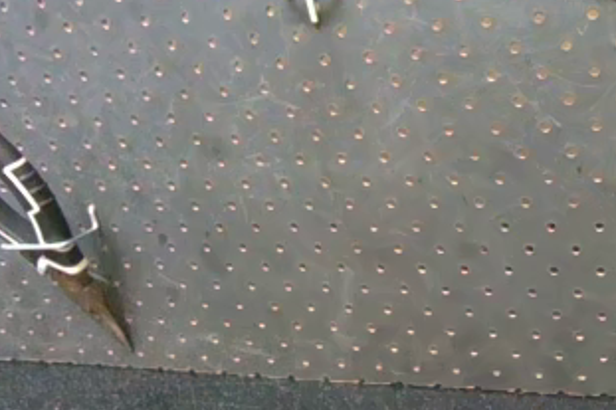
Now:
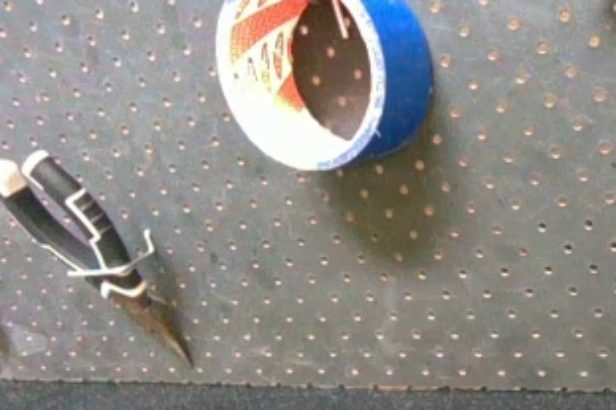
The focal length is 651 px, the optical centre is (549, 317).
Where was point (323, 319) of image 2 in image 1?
[275, 308]
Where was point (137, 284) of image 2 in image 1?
[78, 261]
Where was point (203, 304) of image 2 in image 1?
[148, 285]
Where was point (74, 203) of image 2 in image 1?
[12, 171]
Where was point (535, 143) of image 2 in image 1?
[502, 142]
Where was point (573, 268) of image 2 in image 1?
[533, 269]
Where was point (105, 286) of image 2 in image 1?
[42, 261]
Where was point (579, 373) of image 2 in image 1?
[534, 375]
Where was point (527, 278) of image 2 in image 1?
[487, 277]
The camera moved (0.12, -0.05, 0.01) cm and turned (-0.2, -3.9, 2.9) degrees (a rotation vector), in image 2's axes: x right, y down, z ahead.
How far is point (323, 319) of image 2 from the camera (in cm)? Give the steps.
Same point in image 1: (275, 308)
Lens distortion: small
Corrected for the turn = (275, 308) rotated by (0.2, 3.9, -2.9) degrees = (326, 318)
Disparity in x = 326 - 323 = 3 px, too small to triangulate
Estimated depth: about 42.4 cm
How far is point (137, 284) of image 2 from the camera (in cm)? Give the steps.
Same point in image 1: (78, 261)
Lens distortion: small
Corrected for the turn = (78, 261) rotated by (0.2, 3.9, -2.9) degrees = (140, 283)
Disparity in x = 140 - 137 = 3 px, too small to triangulate
Estimated depth: about 42.3 cm
